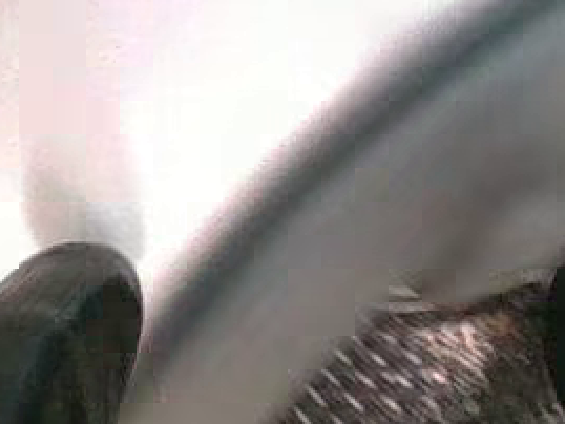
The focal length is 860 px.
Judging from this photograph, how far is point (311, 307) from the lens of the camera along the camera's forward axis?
5.48 inches

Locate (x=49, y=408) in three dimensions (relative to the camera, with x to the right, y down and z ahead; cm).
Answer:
(-1.8, 1.5, 6.6)

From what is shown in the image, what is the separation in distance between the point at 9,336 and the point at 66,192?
4.9 cm

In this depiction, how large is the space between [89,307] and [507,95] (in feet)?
0.233

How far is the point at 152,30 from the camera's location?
0.109 metres

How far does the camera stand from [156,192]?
0.399 feet

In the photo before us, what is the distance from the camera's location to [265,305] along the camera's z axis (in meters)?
0.136

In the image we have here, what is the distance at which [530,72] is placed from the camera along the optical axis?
0.404 feet

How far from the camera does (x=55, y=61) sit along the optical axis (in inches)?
4.24

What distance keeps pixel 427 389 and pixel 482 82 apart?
0.353 meters

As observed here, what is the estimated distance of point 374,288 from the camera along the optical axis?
0.462 feet

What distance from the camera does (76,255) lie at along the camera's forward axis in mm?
99

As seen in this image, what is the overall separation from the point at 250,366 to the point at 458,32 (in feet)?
0.206

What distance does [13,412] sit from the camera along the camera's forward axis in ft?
0.207

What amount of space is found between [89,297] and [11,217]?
3.9cm

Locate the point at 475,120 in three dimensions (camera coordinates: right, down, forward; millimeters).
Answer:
(28, -13, 126)

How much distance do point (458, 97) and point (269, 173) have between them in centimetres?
2.9

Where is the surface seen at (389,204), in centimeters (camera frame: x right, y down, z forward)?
(1.6, -0.1, 13.2)

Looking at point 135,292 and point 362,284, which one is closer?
point 135,292
